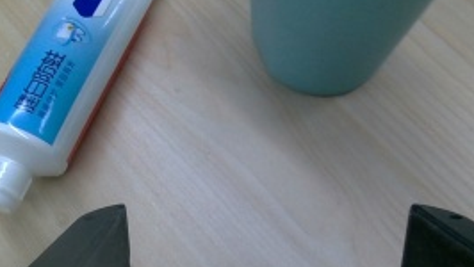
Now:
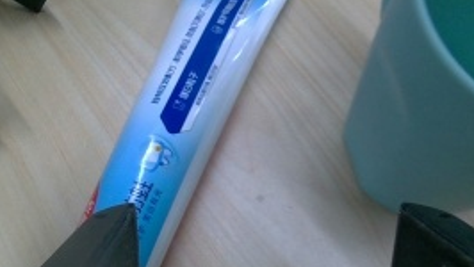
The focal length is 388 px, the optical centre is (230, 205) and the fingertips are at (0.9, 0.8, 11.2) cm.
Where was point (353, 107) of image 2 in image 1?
[253, 7]
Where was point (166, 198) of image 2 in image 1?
[79, 70]
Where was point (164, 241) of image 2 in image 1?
[80, 113]
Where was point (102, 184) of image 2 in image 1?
[17, 65]
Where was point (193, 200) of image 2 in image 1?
[111, 88]
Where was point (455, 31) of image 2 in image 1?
out of view
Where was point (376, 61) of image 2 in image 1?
out of view
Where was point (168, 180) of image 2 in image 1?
[81, 55]
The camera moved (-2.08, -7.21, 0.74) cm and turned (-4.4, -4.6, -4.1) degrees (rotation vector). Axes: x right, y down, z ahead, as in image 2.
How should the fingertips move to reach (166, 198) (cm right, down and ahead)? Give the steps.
Match in image 1: (79, 70)
Lens distortion: small
With the camera's turn undone = (79, 70) rotated by (4.4, 4.6, 4.1) degrees = (121, 30)
Shift in y = 30 - 198 = -168 px
Pixels from centre = 30 - 205 = -175 px
Depth = (focal length · move down - pixels from centre · move ahead) / shift = (388 · (-7.21) - (-175) · 0.74) / (-168) = (-2797.48 - (-129.5)) / (-168) = -2667.98 / (-168) = 15.9 cm
Right of the camera = (x - centre x) · depth / focal length = (166 - 230) · 15.9 / 388 = -2.6 cm
Down from the camera = (y - centre y) · depth / focal length = (198 - 205) · 15.9 / 388 = -0.3 cm
Offset = (right, down, depth) - fingertips = (-2.6, -0.3, 15.9) - (0.9, 0.8, 11.2) = (-3.5, -1.1, 4.7) cm
Is that point where the fingertips would close? no
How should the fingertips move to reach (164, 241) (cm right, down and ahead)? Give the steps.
Match in image 1: (80, 113)
Lens distortion: small
With the camera's turn undone = (80, 113) rotated by (4.4, 4.6, 4.1) degrees = (120, 74)
Shift in y = 74 - 241 = -167 px
Pixels from centre = 74 - 205 = -131 px
Depth = (focal length · move down - pixels from centre · move ahead) / shift = (388 · (-7.21) - (-131) · 0.74) / (-167) = (-2797.48 - (-96.94)) / (-167) = -2700.54 / (-167) = 16.2 cm
Right of the camera = (x - centre x) · depth / focal length = (164 - 230) · 16.2 / 388 = -2.8 cm
Down from the camera = (y - centre y) · depth / focal length = (241 - 205) · 16.2 / 388 = 1.5 cm
Offset = (right, down, depth) - fingertips = (-2.8, 1.5, 16.2) - (0.9, 0.8, 11.2) = (-3.7, 0.7, 5.0) cm
Is that point where the fingertips would close? no
